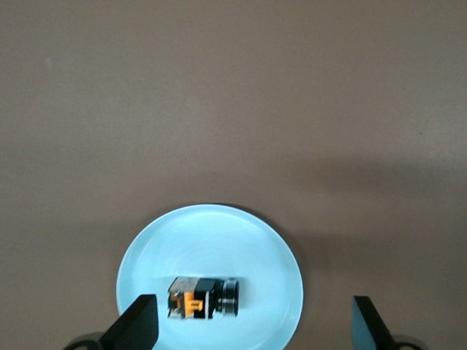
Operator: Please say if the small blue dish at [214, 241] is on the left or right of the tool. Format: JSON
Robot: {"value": "left"}
